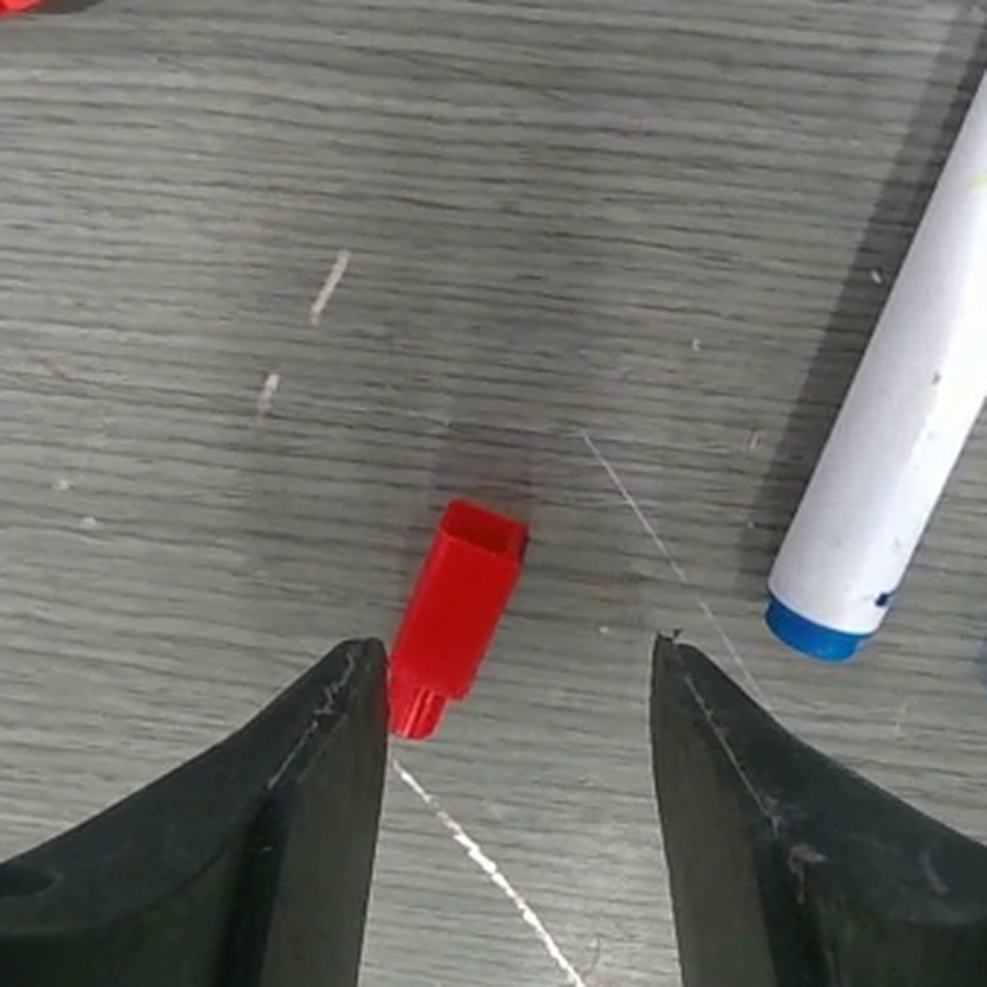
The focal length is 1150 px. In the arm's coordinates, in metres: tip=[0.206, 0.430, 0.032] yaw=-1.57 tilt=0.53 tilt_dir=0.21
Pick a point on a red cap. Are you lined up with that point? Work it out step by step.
Red cap: pixel (473, 563)
Where the gripper would land: (525, 609)
Gap right in the image ≈ -0.005 m
Gap up in the image ≈ 0.012 m
Image right, in the arm's axes = (cos(yaw), sin(yaw)) = (cos(-1.57), sin(-1.57)) = (0.001, -1.000)
Image up, in the arm's axes = (-sin(yaw), cos(yaw)) = (1.000, 0.001)
Move = gap right · image right + gap up · image up = -0.005 · (0.001, -1.000) + 0.012 · (1.000, 0.001) = (0.012, 0.005) m
Goal = tip + move = (0.206, 0.430) + (0.012, 0.005) = (0.218, 0.435) m
Distance to move = √(0.012² + 0.005²) = 0.013 m
Lined up (within 0.02 m)? 0.013 < 0.02, so yes
